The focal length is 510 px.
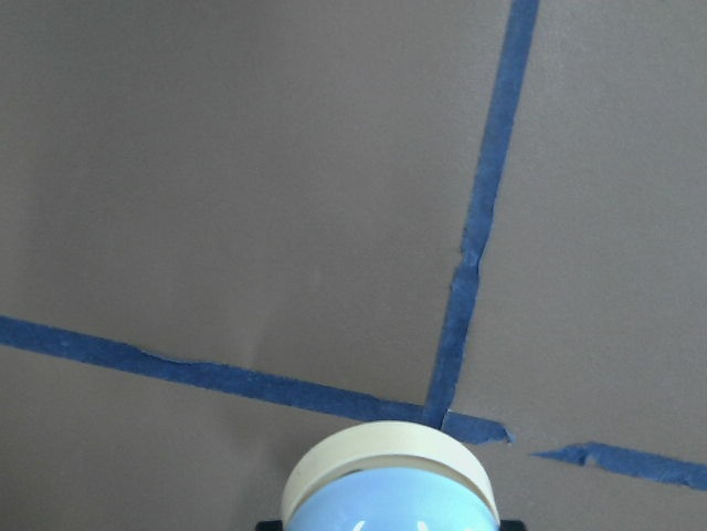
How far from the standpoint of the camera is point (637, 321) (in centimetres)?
19.2

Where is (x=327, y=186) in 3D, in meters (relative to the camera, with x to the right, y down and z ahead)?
(-0.010, -0.029, 0.185)

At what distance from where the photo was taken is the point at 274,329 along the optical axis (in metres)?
0.184

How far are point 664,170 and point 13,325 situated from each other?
0.795 feet

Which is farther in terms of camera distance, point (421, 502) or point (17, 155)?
point (17, 155)

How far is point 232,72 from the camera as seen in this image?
0.182 metres

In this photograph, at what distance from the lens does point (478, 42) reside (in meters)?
0.186

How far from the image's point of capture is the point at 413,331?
0.187 meters

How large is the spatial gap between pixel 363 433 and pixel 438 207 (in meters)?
0.085

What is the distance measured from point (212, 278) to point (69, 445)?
78mm

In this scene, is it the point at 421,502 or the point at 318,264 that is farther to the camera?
the point at 318,264

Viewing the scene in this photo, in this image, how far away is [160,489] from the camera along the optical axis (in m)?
0.185

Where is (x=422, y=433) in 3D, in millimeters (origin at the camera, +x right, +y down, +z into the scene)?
(19, 46, 145)

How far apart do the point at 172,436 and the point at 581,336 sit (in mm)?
154

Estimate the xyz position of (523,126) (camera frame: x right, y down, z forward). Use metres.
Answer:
(0.062, -0.052, 0.188)

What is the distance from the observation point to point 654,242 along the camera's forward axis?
192 millimetres

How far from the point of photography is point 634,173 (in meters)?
0.191

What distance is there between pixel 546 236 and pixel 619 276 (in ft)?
0.104

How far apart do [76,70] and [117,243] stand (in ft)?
0.203

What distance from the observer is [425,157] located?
0.186m
